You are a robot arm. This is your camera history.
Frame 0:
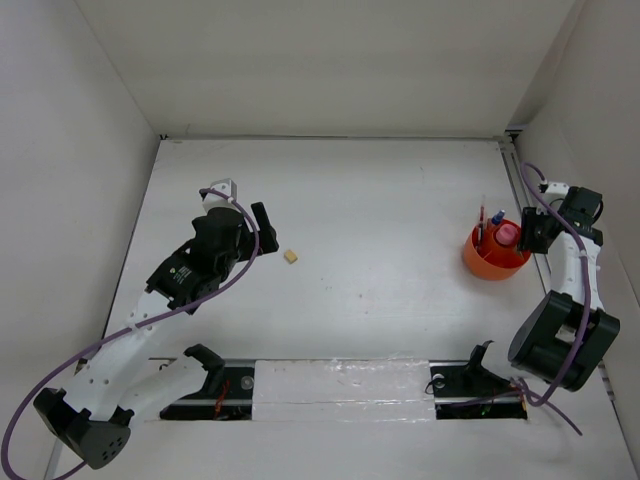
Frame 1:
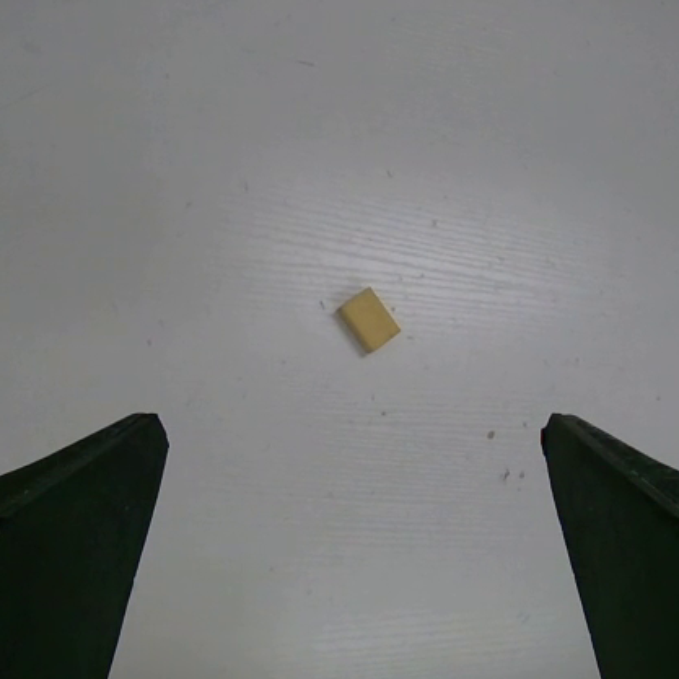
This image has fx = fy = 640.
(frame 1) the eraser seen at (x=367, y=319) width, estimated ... 0.025 meters
